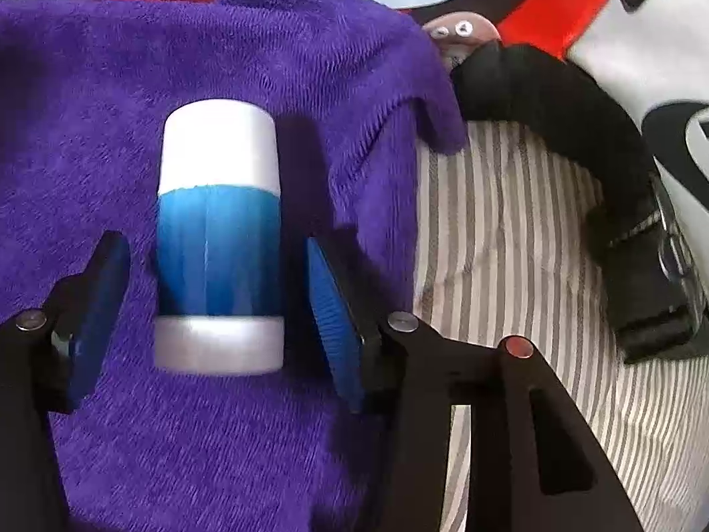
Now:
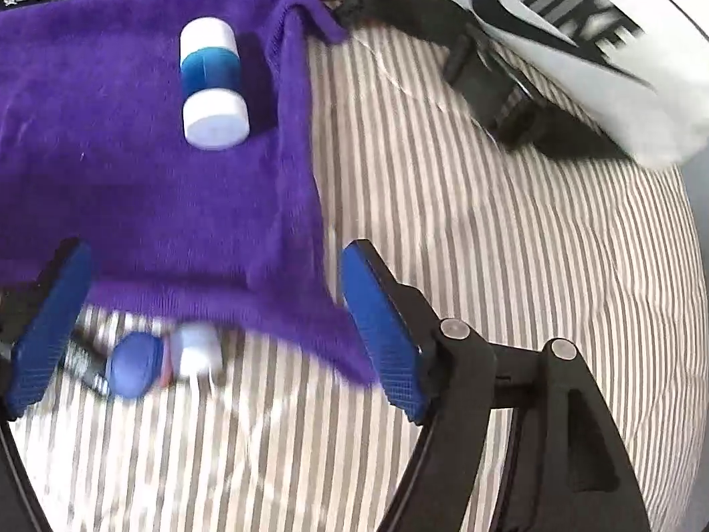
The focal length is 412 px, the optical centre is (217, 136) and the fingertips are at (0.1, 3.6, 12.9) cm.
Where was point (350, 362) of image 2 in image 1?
out of view
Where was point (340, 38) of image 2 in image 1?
[459, 146]
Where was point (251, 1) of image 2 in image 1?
[320, 60]
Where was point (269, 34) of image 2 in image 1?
[345, 138]
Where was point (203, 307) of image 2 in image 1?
out of view
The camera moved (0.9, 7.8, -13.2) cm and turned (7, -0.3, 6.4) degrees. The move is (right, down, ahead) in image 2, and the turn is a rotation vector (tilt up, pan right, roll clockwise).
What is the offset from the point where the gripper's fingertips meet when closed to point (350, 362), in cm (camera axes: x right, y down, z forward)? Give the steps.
In image 1: out of view, so can't triangulate
Depth by eye: about 15.3 cm
Right of the camera: about 5.8 cm
Down from the camera: about 9.8 cm
Offset = (right, down, depth) - fingertips = (5.8, 9.8, 15.3) - (0.1, 3.6, 12.9) = (5.7, 6.2, 2.4) cm
Between the fingers? no
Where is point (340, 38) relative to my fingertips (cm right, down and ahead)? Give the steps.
In image 1: (459, 146)
Lens distortion: large, but it has little effect on this depth
Corrected for the turn = (459, 146) rotated by (-7, 0.3, -6.4) degrees = (466, 169)
Parallax in y = 169 - 38 = 131 px
Pixels from centre = 169 - 136 = 33 px
Depth = (focal length * move down - pixels from centre * move ahead) / parallax = (412 * 7.8 - 33 * (-13.2)) / 131 = (3213.6 - (-435.6)) / 131 = 3649.2 / 131 = 27.9 cm
Right of the camera: about 8.8 cm
Down from the camera: about -7.0 cm
Offset = (right, down, depth) - fingertips = (8.8, -7.0, 27.9) - (0.1, 3.6, 12.9) = (8.7, -10.6, 15.0) cm
Between the fingers? no
